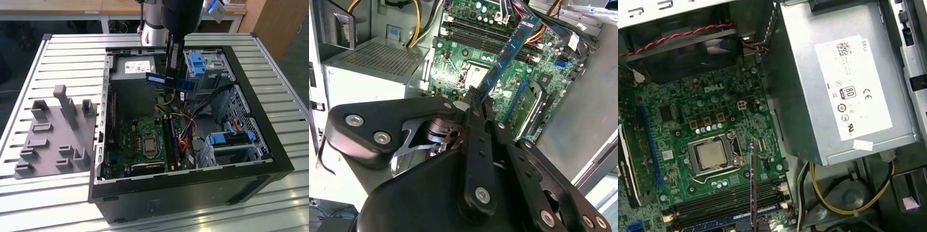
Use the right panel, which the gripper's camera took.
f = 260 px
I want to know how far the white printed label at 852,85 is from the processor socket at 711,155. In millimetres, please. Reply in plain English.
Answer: Between the white printed label at 852,85 and the processor socket at 711,155, the distance is 195 mm.
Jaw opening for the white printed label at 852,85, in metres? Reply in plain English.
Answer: From the image, the width of the white printed label at 852,85 is estimated at 0.042 m.
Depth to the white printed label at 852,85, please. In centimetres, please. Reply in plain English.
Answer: The distance from the camera to the white printed label at 852,85 is 20.5 cm.
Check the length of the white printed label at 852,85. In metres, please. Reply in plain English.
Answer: The span of the white printed label at 852,85 along its longest direction is 0.077 m.
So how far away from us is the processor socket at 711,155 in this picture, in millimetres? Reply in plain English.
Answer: The z-distance from the camera to the processor socket at 711,155 is 339 mm.
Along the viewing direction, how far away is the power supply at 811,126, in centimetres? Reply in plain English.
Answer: In camera coordinates, the power supply at 811,126 has a depth of 20.6 cm.
